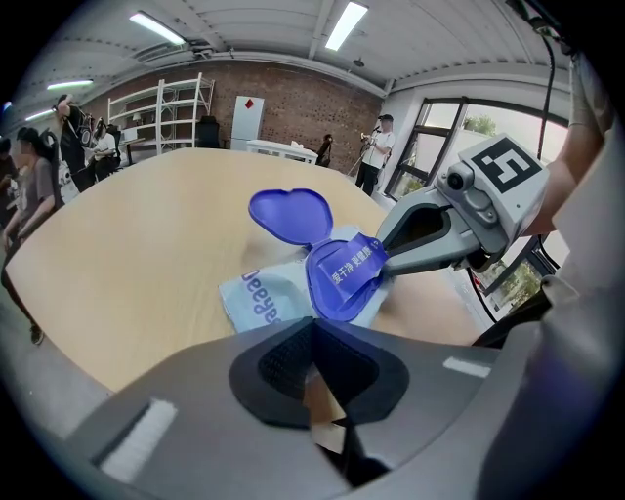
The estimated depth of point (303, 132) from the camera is 122.5 inches.
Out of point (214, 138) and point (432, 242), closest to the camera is point (432, 242).
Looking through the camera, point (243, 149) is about 103.3 inches away.
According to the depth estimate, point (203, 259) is 6.5 inches from the camera.
